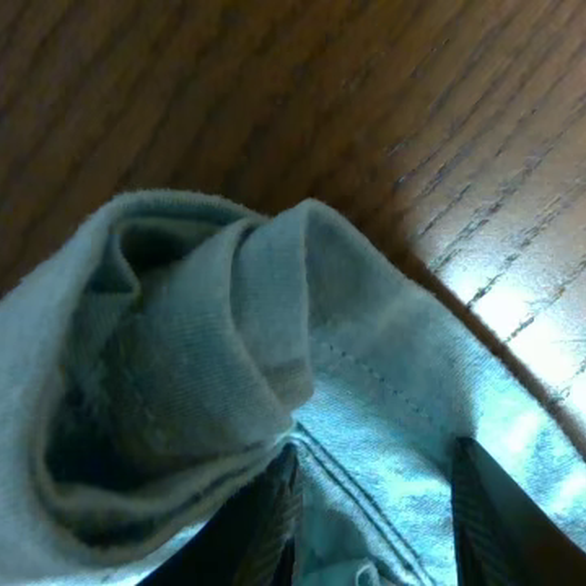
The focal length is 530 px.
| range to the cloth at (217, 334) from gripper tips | 4 centimeters |
